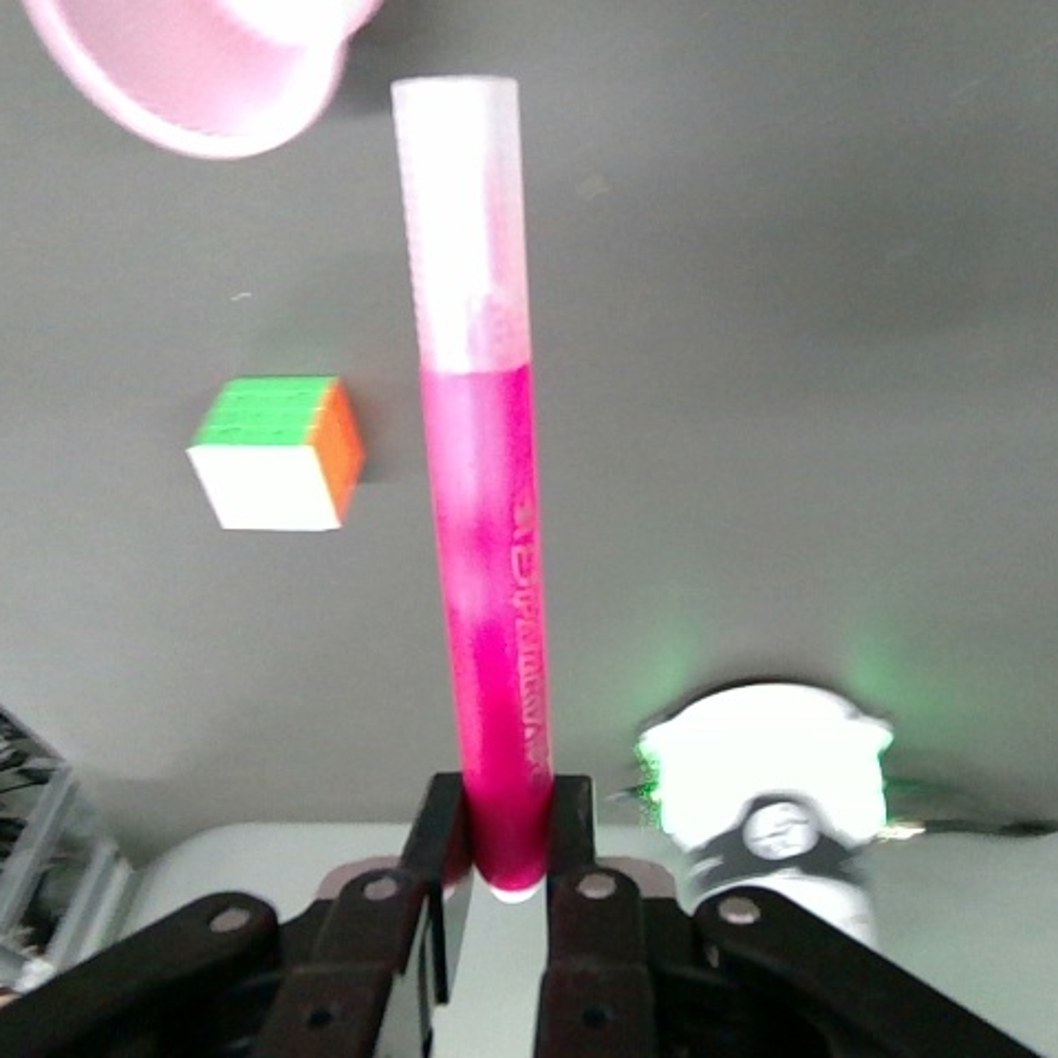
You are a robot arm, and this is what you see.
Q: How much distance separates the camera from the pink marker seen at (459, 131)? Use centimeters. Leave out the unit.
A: 10.8
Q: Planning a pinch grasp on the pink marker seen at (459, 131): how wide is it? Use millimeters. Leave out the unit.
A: 16
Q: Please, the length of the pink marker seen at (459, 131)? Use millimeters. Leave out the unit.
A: 128
